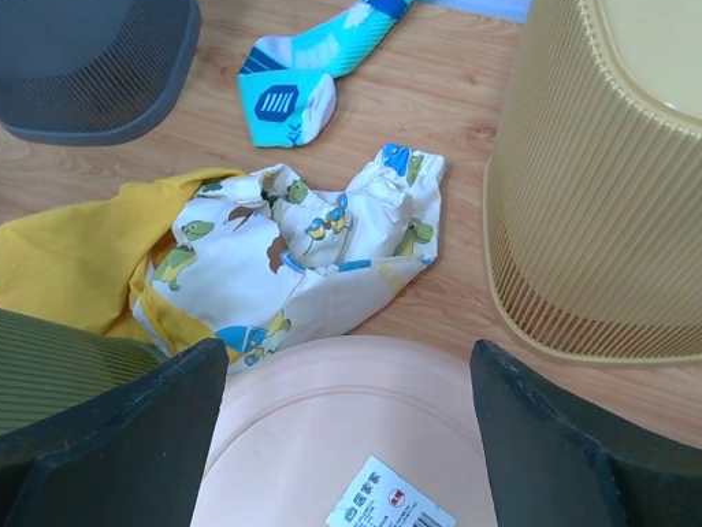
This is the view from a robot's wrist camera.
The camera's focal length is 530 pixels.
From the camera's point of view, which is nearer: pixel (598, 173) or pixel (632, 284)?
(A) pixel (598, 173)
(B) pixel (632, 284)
A

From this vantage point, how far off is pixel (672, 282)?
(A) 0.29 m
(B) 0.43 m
A

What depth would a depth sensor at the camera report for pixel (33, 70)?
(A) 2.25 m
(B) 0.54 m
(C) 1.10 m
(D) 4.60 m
B

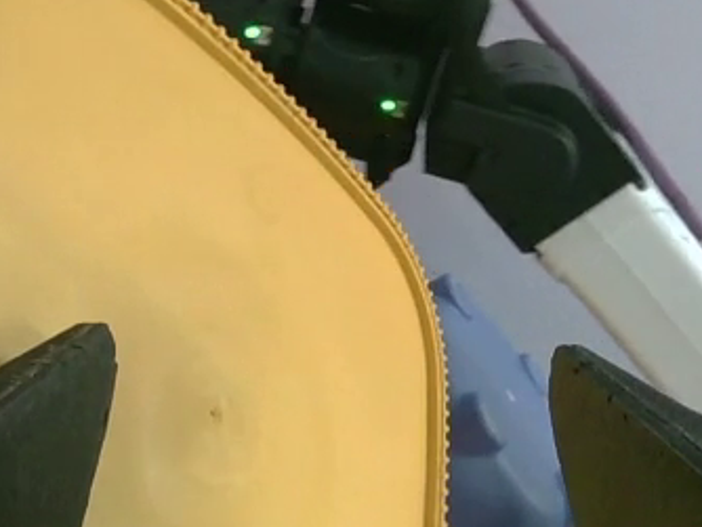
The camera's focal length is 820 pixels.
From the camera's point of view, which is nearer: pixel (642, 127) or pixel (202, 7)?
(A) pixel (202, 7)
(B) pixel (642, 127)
A

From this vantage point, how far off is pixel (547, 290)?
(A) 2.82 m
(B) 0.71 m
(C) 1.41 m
B

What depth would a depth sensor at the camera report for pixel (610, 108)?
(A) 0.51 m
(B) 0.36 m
B

